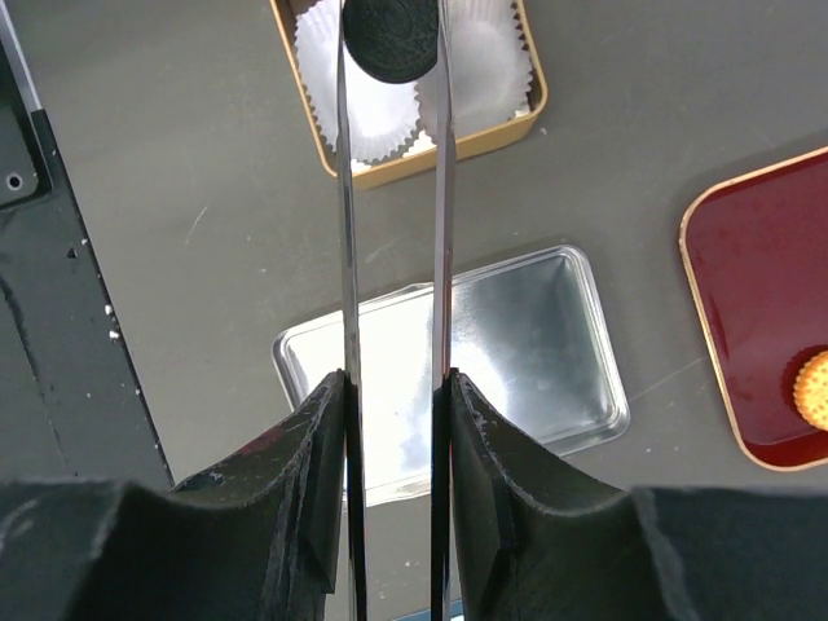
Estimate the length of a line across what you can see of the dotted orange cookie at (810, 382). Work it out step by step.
Physical size ≈ 3.7 cm
Edge pixels: (810, 360), (810, 423)
Size in pixels = 423 - 360 = 63 px
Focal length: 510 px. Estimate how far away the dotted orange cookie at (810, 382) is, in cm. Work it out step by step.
Distance from the camera = focal length × physical size / size in pixels = 510 × 3.7 / 63 = 30.0 cm
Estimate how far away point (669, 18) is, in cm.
27.8
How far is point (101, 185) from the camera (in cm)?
31.1
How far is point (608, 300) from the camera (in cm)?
29.9
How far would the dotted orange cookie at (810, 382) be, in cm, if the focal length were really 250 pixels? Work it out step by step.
Distance from the camera = focal length × physical size / size in pixels = 250 × 3.7 / 63 = 14.7 cm
